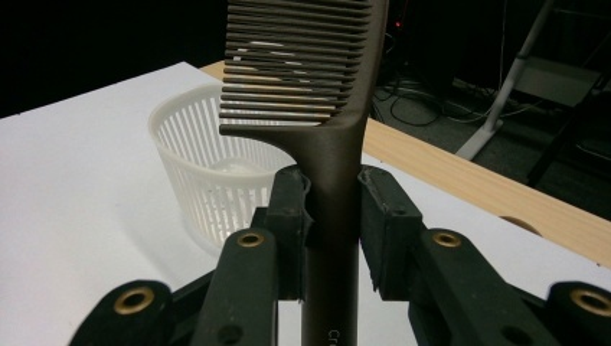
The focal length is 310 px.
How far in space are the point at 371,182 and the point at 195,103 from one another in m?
0.23

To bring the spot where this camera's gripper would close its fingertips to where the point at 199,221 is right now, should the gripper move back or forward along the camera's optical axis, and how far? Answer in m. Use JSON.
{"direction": "forward", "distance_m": 0.131}

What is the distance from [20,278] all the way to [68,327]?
0.219 feet

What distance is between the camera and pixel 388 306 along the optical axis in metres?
0.23

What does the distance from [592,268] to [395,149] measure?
218 mm

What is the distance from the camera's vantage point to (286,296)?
0.08m

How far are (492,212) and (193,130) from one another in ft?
1.01

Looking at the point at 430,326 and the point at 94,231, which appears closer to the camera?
the point at 430,326

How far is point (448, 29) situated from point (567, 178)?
2.604 ft

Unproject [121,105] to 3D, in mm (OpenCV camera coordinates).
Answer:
(-255, -93, 434)

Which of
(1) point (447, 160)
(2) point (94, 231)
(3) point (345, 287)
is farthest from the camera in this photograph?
(1) point (447, 160)

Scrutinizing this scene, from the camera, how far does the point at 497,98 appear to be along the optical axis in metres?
1.34

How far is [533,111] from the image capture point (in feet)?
5.11

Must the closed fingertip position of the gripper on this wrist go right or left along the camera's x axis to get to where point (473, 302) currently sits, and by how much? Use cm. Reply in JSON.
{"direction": "right", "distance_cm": 1.9}

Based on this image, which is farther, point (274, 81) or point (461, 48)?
point (461, 48)

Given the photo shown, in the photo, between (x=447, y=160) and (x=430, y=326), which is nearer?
(x=430, y=326)

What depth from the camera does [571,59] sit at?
122.4cm

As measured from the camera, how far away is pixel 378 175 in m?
0.09

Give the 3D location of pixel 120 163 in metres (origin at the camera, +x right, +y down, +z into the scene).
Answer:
(-0.203, -0.010, 0.342)

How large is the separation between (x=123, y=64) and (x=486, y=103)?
1686 millimetres

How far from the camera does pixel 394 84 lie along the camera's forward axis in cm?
181.9

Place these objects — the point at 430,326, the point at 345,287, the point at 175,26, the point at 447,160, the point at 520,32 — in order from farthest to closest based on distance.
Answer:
the point at 520,32 > the point at 175,26 > the point at 447,160 > the point at 345,287 > the point at 430,326

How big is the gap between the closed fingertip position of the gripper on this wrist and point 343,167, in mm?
24

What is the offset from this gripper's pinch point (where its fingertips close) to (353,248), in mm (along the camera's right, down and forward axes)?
(5, 16, -21)

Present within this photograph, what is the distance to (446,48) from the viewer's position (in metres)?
1.43

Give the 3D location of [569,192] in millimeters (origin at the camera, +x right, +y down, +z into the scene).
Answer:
(1029, 78, 1207)

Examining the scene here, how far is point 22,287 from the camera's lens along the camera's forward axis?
23.4 centimetres
